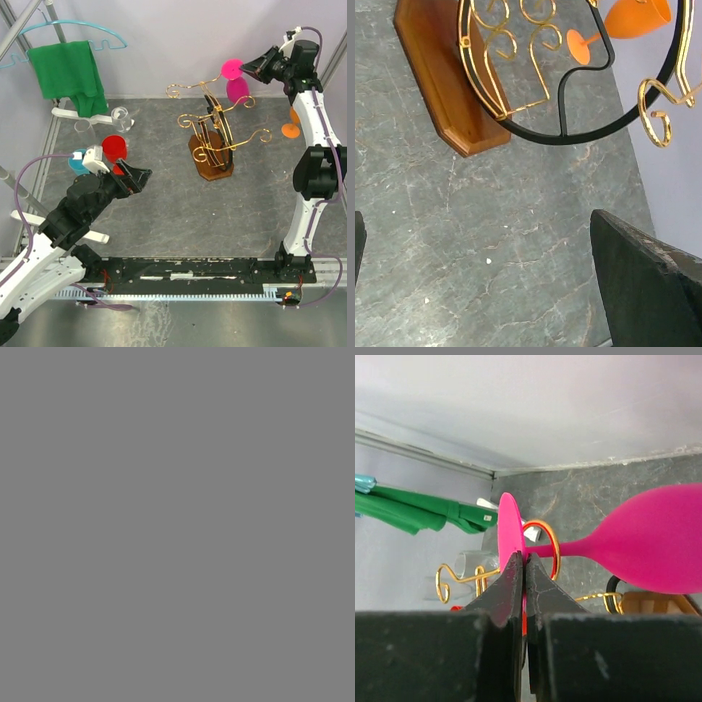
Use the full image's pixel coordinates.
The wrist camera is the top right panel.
(1) distance camera the point at [605, 321]
[mm]
Solution: 612 mm
(2) Does the point at [673, 136] lie farther from the camera than the rack near [453, 79]? Write 1 for yes and 0 for no.
Solution: 1
(3) Give the 3D distance separating the point at [621, 303] and the rack near [453, 79]. [mm]
Solution: 412 mm
(4) depth from camera for the point at [436, 20]
[mm]
Solution: 485 mm
(5) Depth estimate for the point at [377, 294], please. [mm]
Solution: 351 mm
(6) Is the point at [376, 342] nearer than 170 mm to the camera or not? Write 1 for yes and 0 for no.
Solution: 0
